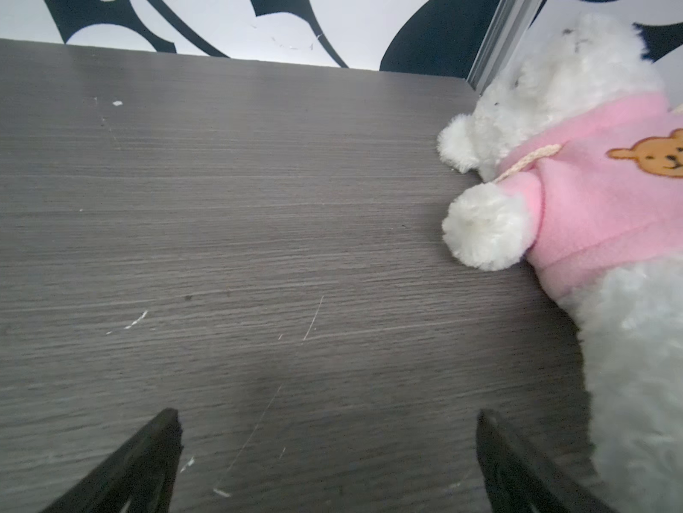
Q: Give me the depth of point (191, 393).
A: 13.1cm
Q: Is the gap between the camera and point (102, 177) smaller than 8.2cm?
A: No
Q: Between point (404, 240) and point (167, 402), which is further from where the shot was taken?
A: Point (404, 240)
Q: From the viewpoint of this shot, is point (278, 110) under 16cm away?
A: No
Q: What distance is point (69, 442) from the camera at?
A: 11.5cm
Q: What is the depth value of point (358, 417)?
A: 13.3cm
